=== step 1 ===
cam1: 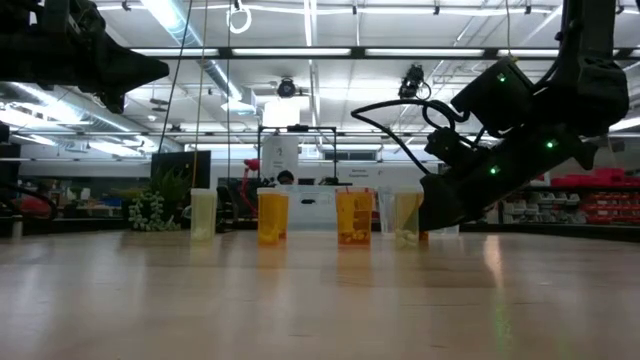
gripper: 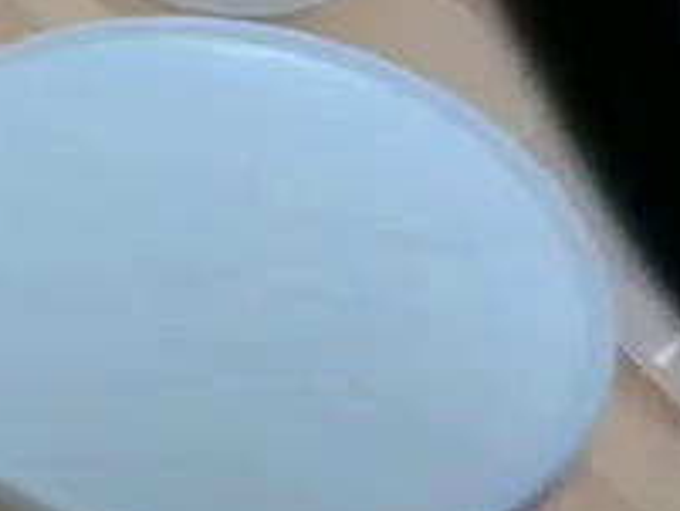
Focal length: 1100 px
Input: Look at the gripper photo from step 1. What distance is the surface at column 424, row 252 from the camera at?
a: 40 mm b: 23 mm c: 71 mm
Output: c
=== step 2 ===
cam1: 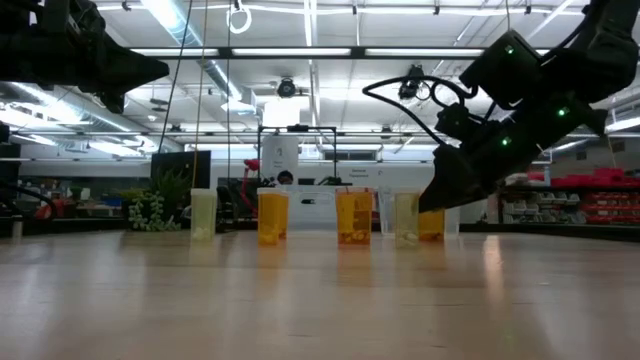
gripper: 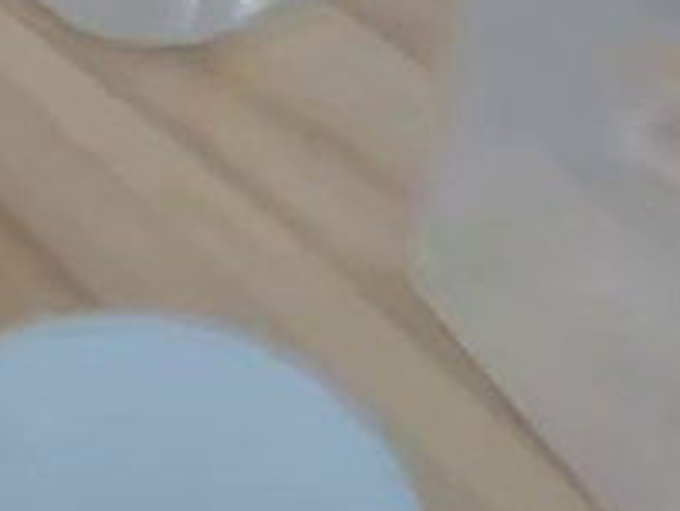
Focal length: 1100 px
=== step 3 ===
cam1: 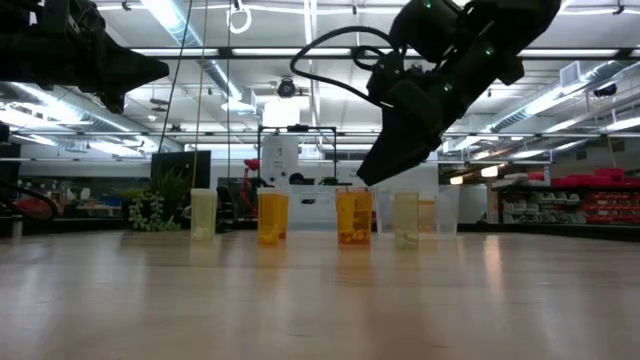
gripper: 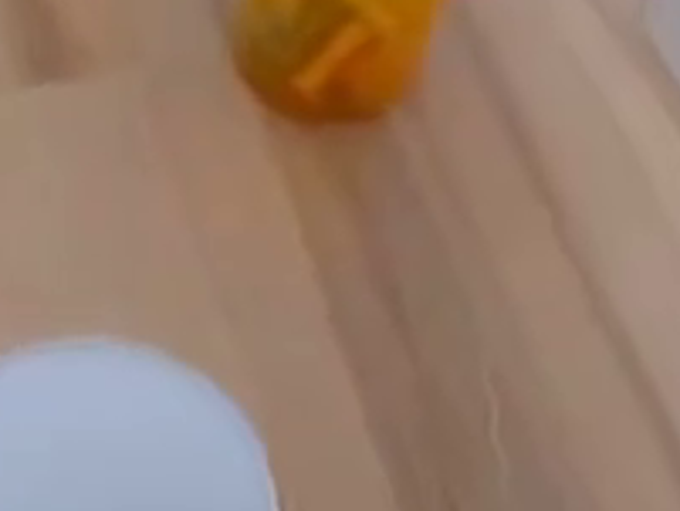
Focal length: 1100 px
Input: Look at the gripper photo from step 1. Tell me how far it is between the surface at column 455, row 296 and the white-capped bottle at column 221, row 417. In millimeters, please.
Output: 18 mm
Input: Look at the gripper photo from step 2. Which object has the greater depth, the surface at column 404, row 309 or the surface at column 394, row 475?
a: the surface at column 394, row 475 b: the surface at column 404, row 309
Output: b
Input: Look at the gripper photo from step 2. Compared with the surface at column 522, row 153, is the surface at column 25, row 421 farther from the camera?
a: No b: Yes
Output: a
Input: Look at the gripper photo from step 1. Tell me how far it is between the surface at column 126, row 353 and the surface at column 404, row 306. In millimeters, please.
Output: 17 mm
